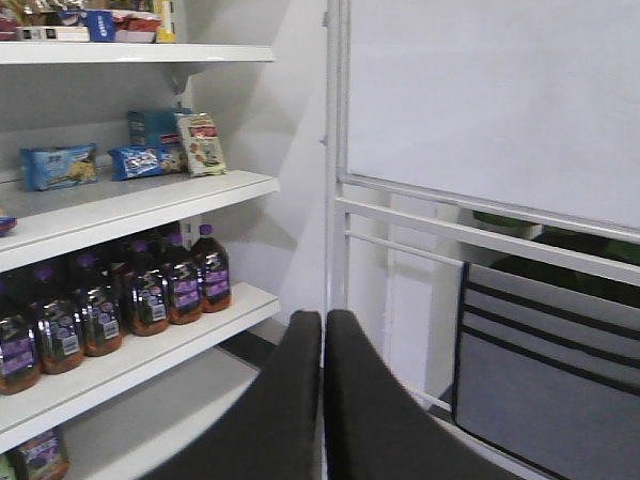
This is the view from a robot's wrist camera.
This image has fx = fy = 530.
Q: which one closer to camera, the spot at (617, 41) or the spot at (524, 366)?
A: The spot at (617, 41)
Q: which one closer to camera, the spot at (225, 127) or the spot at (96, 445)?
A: The spot at (96, 445)
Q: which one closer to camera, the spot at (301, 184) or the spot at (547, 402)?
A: The spot at (547, 402)
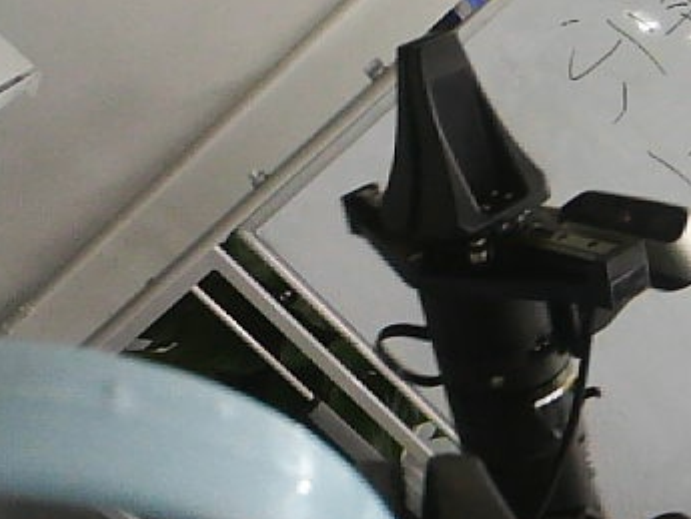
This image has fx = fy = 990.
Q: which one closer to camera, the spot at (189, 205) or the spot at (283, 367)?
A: The spot at (283, 367)
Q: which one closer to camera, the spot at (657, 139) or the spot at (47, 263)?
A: The spot at (657, 139)
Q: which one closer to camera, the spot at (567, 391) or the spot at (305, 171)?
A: The spot at (567, 391)
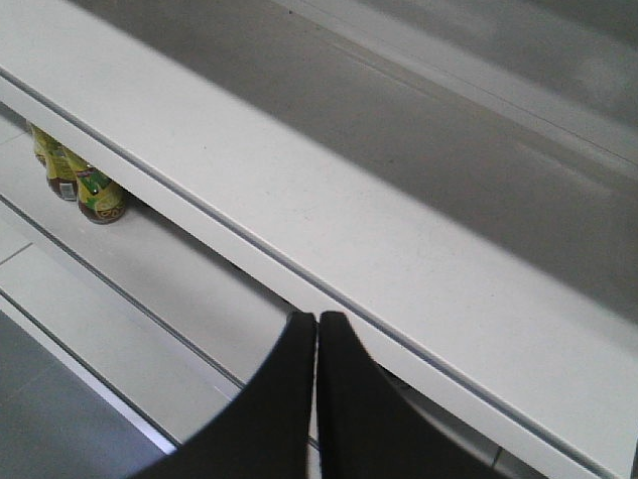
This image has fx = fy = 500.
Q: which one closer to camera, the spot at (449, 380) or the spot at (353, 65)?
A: The spot at (449, 380)
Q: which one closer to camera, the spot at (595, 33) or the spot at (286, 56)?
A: The spot at (595, 33)
